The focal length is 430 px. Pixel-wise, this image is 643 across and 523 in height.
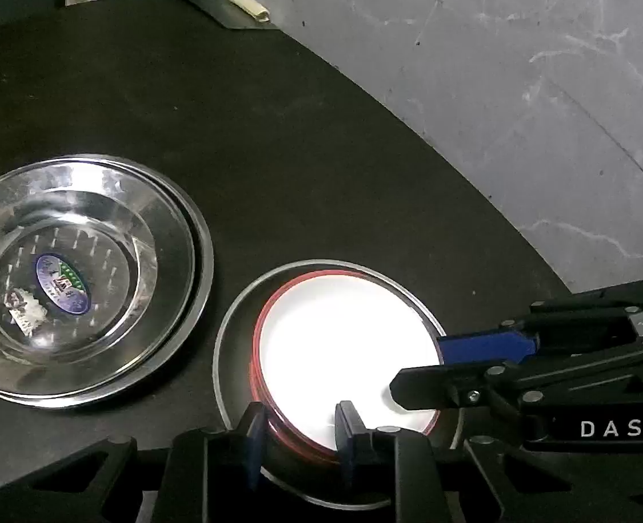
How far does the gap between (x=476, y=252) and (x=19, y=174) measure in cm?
36.9

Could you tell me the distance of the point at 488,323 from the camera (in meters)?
0.324

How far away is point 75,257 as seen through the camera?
22.6cm

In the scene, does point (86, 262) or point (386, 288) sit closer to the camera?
point (386, 288)

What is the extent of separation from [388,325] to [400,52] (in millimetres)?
360

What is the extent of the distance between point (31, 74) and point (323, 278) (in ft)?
1.248

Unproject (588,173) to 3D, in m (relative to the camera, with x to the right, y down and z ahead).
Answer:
(0.254, -0.091, 0.346)

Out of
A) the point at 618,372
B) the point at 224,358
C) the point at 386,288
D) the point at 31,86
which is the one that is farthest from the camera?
the point at 31,86

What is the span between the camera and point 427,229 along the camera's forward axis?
36.5cm

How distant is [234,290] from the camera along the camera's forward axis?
26.6cm

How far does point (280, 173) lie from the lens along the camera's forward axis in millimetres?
345

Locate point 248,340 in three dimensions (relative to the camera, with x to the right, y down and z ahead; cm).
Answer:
(-3.2, 3.5, 18.6)

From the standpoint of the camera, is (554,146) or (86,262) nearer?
(86,262)

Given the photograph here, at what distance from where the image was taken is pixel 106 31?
0.412m

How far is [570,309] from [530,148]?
0.254 meters

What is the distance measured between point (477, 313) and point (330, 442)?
211mm

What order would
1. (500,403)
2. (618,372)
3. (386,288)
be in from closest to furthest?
(618,372) → (500,403) → (386,288)

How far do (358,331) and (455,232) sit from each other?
219mm

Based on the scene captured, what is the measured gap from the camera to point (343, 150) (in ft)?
1.292

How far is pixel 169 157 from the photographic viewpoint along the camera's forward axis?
12.44 inches

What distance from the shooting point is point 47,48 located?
364 mm

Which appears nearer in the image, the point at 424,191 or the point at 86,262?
the point at 86,262

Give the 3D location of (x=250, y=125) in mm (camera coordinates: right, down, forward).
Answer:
(-63, -125, 372)
